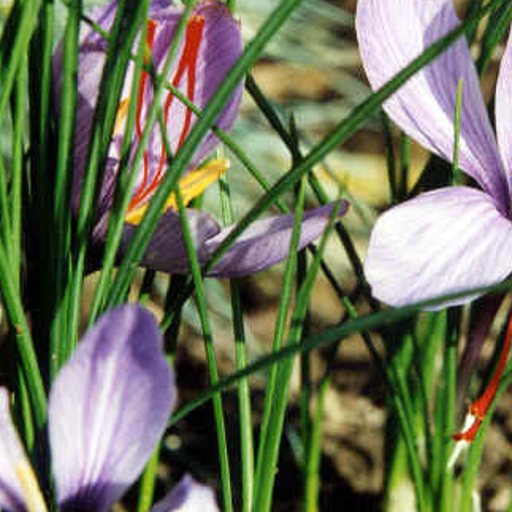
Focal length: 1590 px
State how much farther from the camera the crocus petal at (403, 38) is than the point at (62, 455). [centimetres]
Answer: Roughly 2.9 centimeters.
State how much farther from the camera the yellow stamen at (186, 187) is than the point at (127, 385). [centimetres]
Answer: Roughly 3.2 centimeters.
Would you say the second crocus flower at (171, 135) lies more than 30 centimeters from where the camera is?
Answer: No
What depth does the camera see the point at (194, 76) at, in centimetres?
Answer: 20.9 centimeters from the camera.
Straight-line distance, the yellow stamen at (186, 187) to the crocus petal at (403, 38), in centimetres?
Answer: I get 3.4 centimeters.
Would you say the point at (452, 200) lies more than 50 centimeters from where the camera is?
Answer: No
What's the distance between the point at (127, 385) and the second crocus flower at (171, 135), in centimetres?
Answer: They're about 4.9 centimeters apart.
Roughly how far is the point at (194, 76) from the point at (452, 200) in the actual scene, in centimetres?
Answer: 3.8 centimeters
